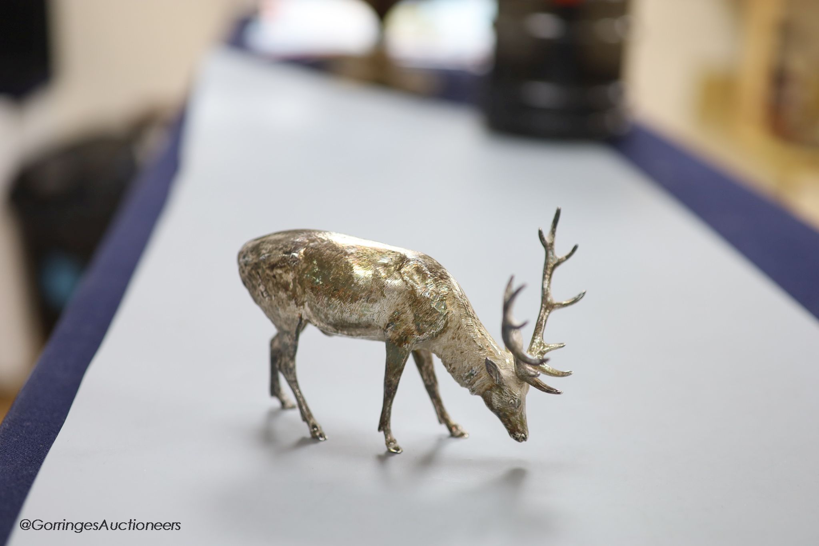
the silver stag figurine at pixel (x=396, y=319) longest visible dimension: 13 cm
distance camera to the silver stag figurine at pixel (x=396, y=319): 48 cm
